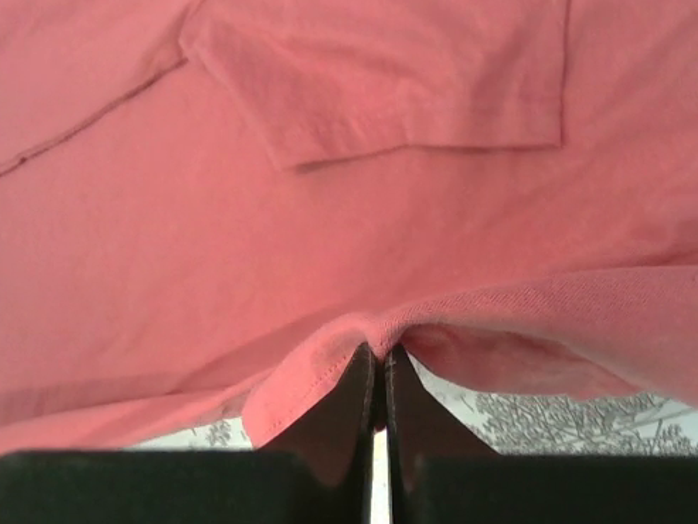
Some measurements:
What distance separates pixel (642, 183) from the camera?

About 22.4 cm.

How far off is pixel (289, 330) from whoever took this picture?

Its depth is about 32.0 cm.

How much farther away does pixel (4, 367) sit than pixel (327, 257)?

About 16.1 cm.

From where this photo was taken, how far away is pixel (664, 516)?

Approximately 3.0 cm.

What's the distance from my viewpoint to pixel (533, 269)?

Estimated at 25.0 cm.

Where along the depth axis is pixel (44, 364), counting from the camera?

Looks like 43.7 cm.

